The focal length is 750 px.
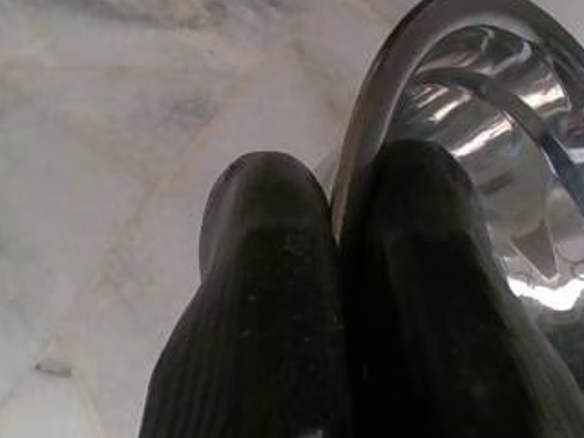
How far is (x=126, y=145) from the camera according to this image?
67.6 centimetres

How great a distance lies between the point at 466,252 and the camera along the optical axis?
7.2cm

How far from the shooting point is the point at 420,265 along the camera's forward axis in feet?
0.230

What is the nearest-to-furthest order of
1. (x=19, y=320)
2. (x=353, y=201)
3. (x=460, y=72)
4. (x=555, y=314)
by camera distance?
(x=353, y=201)
(x=460, y=72)
(x=555, y=314)
(x=19, y=320)

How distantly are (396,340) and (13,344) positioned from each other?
2.142 feet

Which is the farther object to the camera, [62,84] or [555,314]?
[62,84]

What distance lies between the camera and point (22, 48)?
67.8 cm

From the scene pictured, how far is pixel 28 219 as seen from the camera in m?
0.667

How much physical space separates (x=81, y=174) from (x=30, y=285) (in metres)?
0.108

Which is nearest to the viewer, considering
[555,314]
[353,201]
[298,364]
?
[298,364]

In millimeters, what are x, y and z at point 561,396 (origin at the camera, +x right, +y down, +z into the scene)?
(22, 14, 62)

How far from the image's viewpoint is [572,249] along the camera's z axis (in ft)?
0.624

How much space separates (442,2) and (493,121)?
1.91 inches

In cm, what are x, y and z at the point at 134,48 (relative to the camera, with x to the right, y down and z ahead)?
(-14.7, -15.9, 68.2)

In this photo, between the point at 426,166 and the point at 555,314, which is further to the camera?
the point at 555,314

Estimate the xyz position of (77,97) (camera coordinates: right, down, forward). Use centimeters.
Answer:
(-19.7, -11.2, 67.6)

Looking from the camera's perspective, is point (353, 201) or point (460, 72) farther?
point (460, 72)

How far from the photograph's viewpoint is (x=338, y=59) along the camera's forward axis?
692 mm

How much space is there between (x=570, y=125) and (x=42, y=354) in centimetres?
57.9

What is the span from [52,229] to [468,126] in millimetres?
565

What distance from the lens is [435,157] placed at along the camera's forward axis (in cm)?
9.2

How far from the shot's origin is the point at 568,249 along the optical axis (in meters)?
0.190
